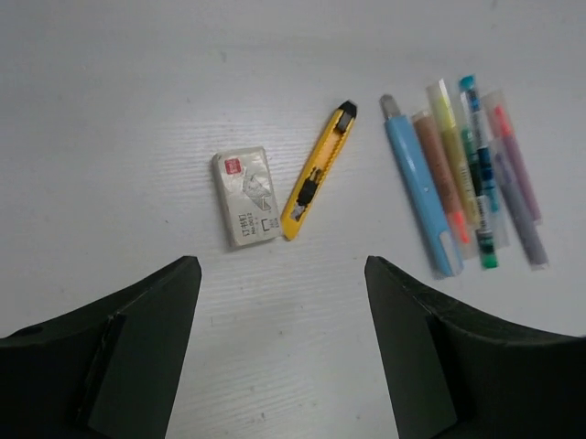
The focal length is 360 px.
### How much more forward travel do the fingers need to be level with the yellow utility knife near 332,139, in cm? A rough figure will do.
12 centimeters

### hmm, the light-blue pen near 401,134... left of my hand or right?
right

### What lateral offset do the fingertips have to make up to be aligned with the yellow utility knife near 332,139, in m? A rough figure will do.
right: 0.03 meters

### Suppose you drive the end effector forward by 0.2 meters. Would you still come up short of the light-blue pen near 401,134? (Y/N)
N

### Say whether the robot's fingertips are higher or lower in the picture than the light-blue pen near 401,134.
lower

